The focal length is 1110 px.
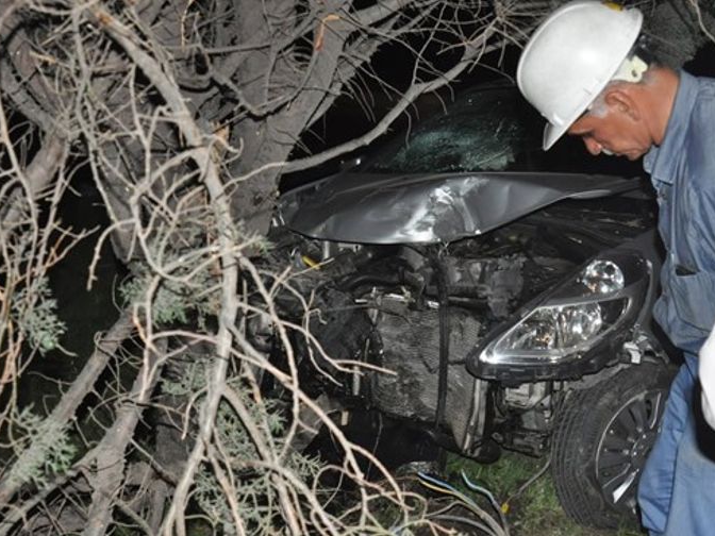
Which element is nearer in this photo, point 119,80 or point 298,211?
point 119,80

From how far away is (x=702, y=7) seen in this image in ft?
15.6

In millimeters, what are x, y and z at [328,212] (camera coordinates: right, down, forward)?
(-143, -272, 5420)

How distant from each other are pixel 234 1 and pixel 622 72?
1363 millimetres

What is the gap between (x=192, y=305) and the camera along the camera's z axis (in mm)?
2850

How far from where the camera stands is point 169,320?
2996 mm

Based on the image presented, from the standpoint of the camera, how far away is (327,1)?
3.76m

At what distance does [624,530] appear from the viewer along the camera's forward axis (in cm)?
489

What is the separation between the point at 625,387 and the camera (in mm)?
4867

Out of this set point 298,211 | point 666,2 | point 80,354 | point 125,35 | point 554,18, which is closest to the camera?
point 125,35

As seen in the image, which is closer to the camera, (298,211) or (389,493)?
(389,493)

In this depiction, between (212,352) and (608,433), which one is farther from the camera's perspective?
(608,433)

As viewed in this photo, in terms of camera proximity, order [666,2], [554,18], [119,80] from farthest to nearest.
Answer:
[666,2]
[554,18]
[119,80]

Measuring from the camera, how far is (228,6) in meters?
4.21

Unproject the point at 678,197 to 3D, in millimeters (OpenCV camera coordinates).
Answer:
(1024, -226, 3586)

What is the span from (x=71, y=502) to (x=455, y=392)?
6.43 feet

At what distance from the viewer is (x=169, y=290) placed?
2808 mm

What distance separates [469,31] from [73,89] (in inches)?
175

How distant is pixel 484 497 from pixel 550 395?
63 centimetres

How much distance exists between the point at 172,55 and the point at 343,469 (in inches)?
52.4

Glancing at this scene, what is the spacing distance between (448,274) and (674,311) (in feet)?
4.51

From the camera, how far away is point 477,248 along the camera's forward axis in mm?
5174

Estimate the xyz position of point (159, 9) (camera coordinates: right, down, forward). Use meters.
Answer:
(-0.60, -0.78, 3.33)
